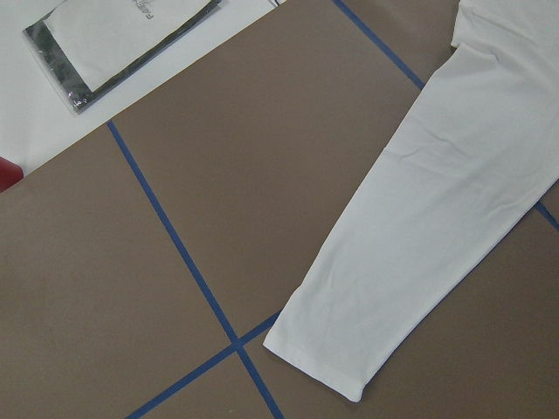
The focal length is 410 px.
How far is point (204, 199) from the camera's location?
0.57 m

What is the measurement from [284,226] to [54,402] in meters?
0.37

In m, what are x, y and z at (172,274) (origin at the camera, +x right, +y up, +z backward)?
(-0.144, -0.084, -0.545)

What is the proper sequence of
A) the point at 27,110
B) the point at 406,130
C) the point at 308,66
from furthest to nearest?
the point at 27,110 → the point at 308,66 → the point at 406,130

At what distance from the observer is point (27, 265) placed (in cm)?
58.5

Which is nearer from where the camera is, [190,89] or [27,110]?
[190,89]

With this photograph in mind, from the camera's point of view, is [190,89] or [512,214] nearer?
[512,214]

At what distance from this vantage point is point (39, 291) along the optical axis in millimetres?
570

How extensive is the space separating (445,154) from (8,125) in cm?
80.9

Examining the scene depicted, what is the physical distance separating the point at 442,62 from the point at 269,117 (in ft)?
0.83

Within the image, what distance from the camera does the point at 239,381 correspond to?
49.1 cm

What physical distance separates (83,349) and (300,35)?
1.788 ft

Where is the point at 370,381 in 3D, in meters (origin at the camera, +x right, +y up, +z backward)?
(0.104, -0.196, -0.468)

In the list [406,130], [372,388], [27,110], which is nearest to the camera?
[372,388]

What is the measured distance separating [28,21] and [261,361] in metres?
0.88

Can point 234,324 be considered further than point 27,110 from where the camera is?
No

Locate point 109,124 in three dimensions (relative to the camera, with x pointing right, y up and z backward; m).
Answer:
(-0.266, 0.137, -0.634)

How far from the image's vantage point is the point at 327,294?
0.50 meters

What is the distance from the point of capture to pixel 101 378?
520 millimetres

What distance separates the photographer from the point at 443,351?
1.521ft

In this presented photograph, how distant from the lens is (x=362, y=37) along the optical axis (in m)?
0.60

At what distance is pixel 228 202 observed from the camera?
0.56 meters

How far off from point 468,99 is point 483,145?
70mm
